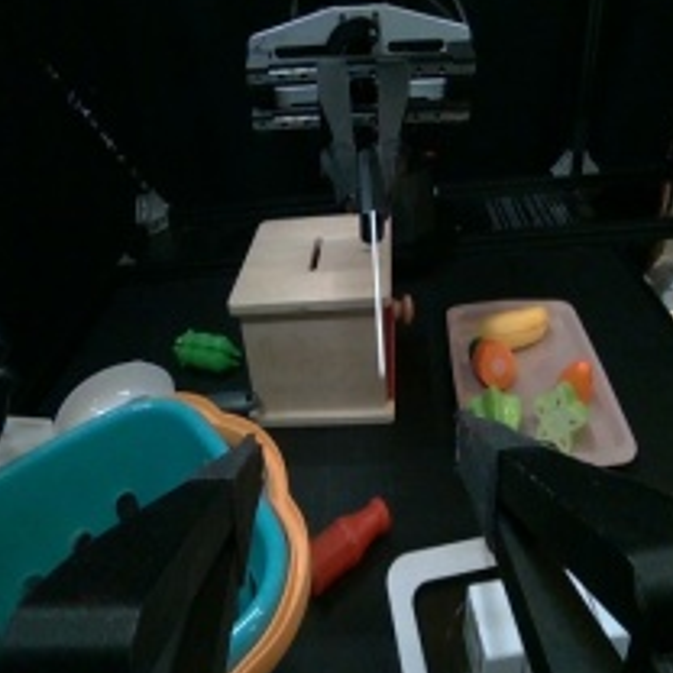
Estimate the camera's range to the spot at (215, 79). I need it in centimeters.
About 84.1 cm.
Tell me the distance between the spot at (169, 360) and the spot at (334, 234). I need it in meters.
It comes to 0.228 m.
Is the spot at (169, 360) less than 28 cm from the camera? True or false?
False.
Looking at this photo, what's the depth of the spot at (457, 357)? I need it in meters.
The depth is 0.532 m.
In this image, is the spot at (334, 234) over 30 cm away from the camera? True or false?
True.
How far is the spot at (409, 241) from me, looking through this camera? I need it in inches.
Estimated at 27.3 in.
